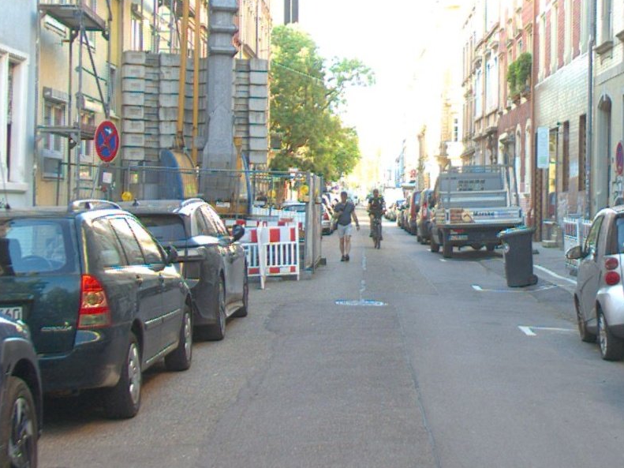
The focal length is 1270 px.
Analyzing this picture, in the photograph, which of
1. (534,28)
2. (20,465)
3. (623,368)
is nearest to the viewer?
(20,465)

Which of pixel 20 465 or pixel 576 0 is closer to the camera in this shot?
pixel 20 465

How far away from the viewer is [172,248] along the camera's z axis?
1137cm

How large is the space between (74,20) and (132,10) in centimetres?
817

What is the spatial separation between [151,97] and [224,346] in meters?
15.8

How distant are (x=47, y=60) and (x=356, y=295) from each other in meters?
8.24

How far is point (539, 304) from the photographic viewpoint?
777 inches

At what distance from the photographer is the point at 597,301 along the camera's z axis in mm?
13764

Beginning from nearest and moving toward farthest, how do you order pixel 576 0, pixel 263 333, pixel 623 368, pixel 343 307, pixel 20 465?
pixel 20 465 → pixel 623 368 → pixel 263 333 → pixel 343 307 → pixel 576 0

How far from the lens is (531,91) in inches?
1808

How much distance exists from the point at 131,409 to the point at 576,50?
29.4m

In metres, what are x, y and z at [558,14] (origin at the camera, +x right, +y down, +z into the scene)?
(8.03, -6.82, 40.87)

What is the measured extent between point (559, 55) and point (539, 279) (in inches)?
730

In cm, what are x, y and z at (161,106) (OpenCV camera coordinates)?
(-329, -268, 2857)

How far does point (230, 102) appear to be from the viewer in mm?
26628

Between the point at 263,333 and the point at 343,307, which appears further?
the point at 343,307

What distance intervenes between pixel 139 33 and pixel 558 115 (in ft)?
44.7

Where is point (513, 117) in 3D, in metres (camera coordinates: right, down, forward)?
(8.35, -4.61, 52.41)

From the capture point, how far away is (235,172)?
26.8m

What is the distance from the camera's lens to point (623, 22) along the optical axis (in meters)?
29.5

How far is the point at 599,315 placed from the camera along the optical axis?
13.9 metres

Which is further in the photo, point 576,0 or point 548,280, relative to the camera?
point 576,0

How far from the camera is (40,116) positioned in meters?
22.7
